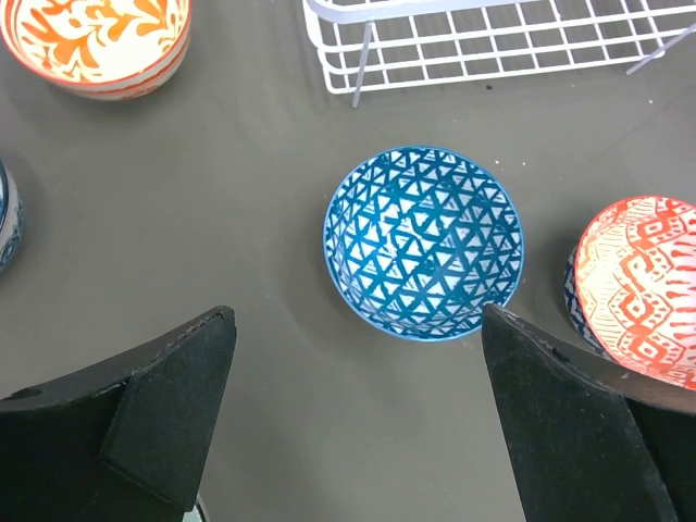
**Question:** Which way does the orange flower-patterned bowl at (104, 49) travel if it's shoved outward, away from the photo's middle, left or right?
**Answer:** left

**Question:** Panning which way, left or right, would bring the blue-and-white bowl at (11, 201) through the centre of the view before it exits?
**Answer:** left

